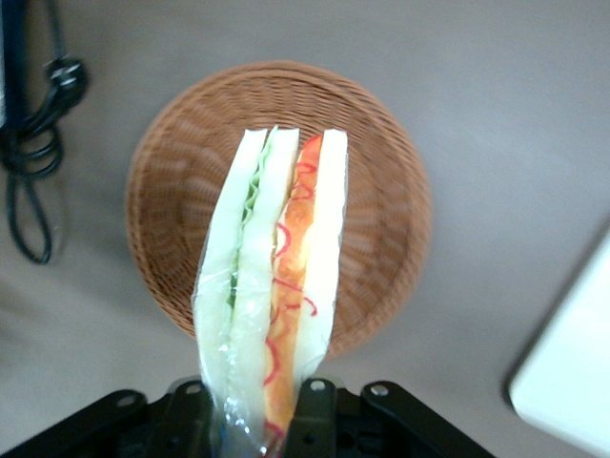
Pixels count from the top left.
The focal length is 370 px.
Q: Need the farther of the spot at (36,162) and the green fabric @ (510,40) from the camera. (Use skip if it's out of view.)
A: skip
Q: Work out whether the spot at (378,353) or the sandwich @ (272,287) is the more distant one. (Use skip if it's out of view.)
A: spot at (378,353)
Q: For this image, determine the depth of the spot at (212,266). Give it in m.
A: 0.124
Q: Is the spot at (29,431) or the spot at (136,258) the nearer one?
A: spot at (136,258)
